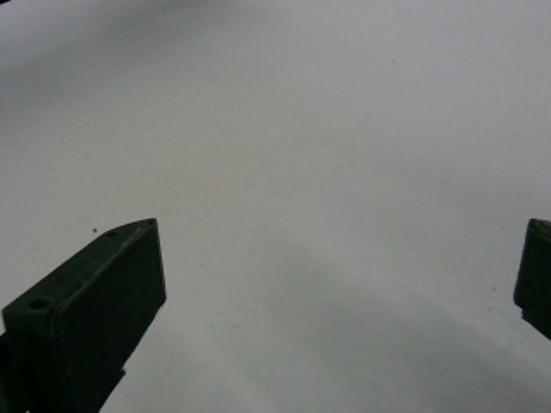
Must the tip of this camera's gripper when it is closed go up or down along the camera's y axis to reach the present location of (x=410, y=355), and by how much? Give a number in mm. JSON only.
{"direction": "down", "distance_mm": 42}

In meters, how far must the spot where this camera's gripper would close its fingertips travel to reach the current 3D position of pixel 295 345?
0.047

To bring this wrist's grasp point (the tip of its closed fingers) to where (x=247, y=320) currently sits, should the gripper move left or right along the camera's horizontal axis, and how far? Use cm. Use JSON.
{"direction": "left", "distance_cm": 2.8}

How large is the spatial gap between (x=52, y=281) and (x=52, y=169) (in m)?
0.191

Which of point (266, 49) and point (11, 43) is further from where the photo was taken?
point (11, 43)

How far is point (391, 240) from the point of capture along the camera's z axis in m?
0.147

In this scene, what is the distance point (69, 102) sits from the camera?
278 millimetres

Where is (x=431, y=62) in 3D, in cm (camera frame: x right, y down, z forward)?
(9.3, -8.6, 21.6)

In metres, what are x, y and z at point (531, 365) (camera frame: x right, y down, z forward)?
(0.078, 0.049, 0.108)

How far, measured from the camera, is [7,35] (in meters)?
0.399

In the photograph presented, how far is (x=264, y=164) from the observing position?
0.627 feet

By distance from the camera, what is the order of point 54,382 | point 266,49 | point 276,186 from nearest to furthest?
point 54,382 < point 276,186 < point 266,49

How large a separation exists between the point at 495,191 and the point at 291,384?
0.111 m

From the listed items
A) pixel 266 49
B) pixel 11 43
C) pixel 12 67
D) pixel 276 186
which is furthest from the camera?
pixel 11 43

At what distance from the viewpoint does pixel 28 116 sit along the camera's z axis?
0.912 feet

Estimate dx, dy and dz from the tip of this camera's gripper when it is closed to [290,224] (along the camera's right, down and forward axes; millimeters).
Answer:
(-11, 1, 52)

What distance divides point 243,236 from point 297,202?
2.9 centimetres

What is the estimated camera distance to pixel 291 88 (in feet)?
0.752

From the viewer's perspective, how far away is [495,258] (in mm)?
132

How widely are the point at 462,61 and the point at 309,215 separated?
139 mm

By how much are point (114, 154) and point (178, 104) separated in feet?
0.169

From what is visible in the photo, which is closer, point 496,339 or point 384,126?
point 496,339

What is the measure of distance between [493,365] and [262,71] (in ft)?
0.689

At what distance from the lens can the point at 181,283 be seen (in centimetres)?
15.7

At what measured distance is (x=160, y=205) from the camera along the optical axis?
0.189 meters

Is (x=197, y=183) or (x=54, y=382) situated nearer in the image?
(x=54, y=382)

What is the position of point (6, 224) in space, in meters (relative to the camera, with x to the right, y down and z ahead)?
(-0.140, 0.009, 0.206)
